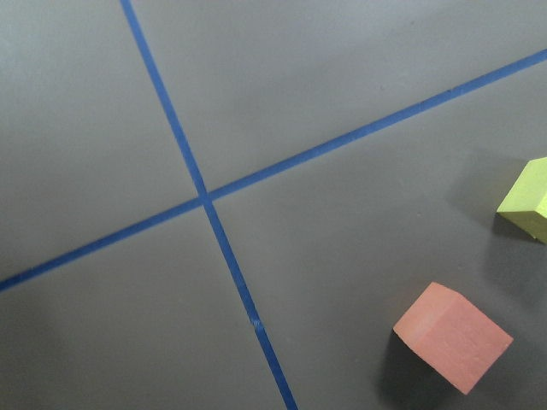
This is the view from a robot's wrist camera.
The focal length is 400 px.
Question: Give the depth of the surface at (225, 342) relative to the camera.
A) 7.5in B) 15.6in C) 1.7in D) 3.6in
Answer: B

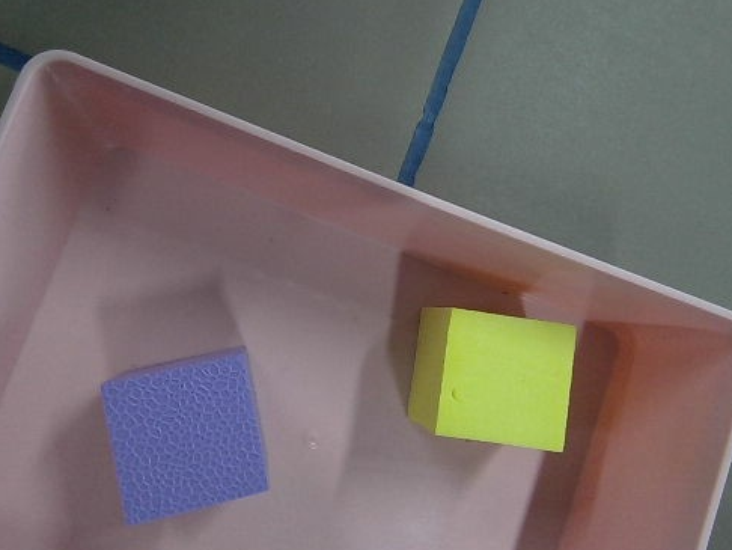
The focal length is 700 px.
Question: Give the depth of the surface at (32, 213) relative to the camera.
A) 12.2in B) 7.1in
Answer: A

